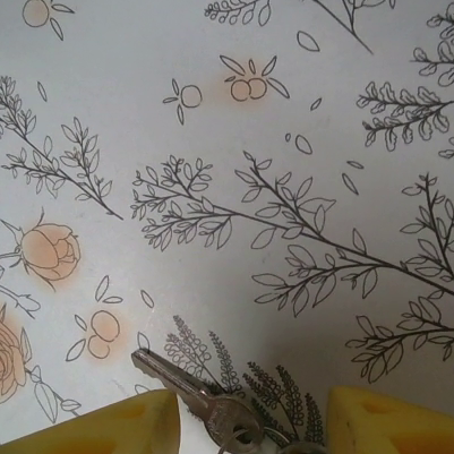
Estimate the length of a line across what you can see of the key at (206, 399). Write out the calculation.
True size ≈ 3.2 cm
Opposite edges: (163, 358), (256, 447)
Apparent size = √((256 - 163)² + (447 - 358)²) = 129 px
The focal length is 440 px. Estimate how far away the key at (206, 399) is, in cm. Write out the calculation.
Depth = focal length · true size / apparent size = 440 · 3.2 / 129 = 10.9 cm
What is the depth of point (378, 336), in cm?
10.1
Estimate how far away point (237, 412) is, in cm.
10.9
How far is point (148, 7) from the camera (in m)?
0.111
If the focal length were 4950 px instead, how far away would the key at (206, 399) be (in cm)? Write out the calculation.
Depth = focal length · true size / apparent size = 4950 · 3.2 / 129 = 122.8 cm
